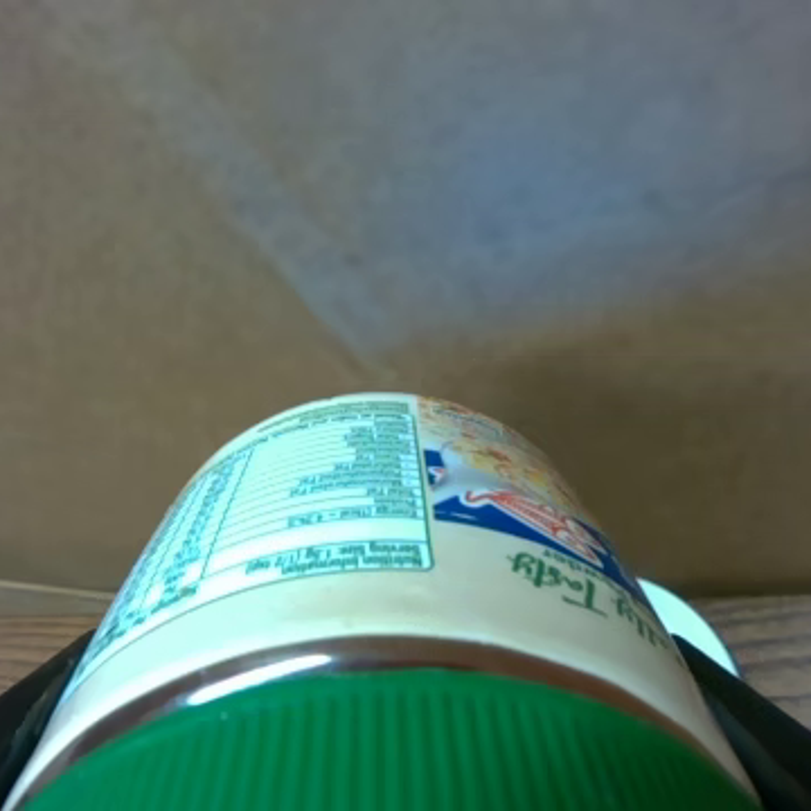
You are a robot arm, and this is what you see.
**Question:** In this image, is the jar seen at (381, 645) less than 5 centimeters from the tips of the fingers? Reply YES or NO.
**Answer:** YES

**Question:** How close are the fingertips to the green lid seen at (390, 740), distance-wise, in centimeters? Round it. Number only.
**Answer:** 4

